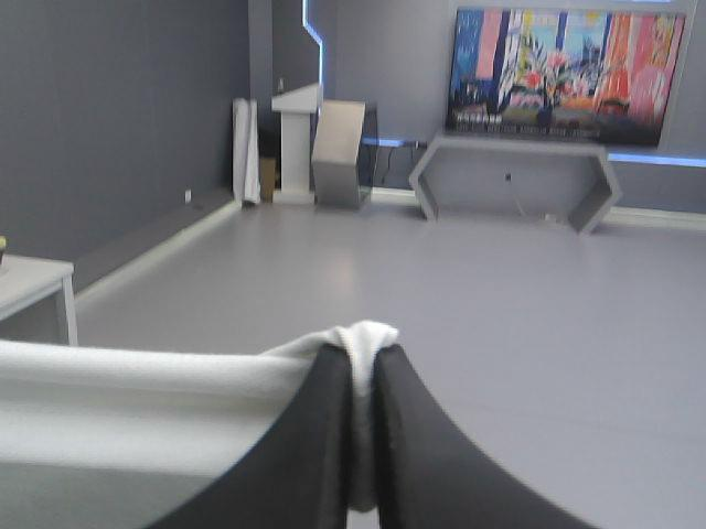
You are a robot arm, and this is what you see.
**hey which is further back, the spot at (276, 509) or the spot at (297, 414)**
spot at (297, 414)

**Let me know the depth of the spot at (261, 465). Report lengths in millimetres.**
74

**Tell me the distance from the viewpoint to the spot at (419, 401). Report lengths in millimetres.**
95

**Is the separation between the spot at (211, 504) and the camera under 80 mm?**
yes

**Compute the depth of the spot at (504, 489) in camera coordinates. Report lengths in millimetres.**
67

